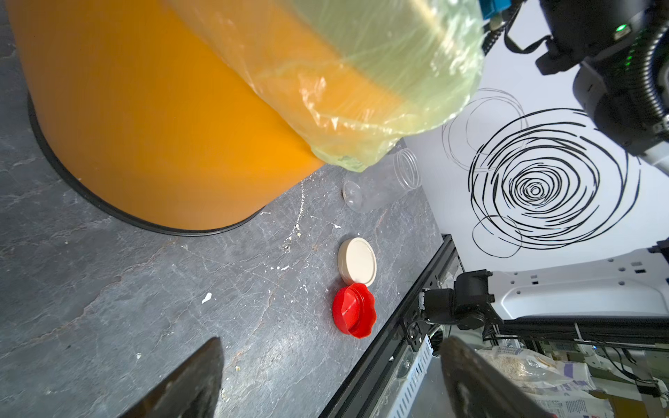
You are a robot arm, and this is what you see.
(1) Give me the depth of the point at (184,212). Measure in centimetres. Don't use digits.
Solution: nineteen centimetres
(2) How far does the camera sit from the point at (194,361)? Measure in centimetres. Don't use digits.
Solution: eight centimetres
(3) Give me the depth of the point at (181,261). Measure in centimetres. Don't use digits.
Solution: twenty-four centimetres
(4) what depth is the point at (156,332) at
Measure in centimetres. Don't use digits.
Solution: twenty-one centimetres
